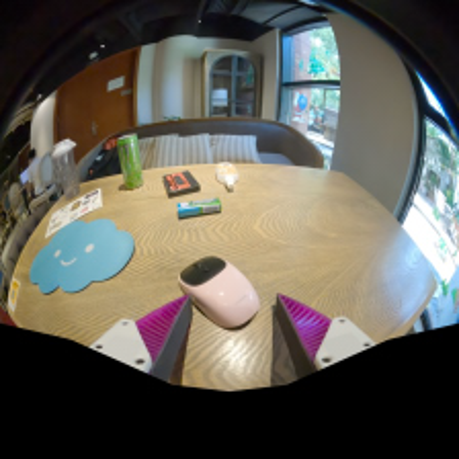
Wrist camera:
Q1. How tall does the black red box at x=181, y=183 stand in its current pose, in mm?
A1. 18 mm

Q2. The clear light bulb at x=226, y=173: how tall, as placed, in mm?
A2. 26 mm

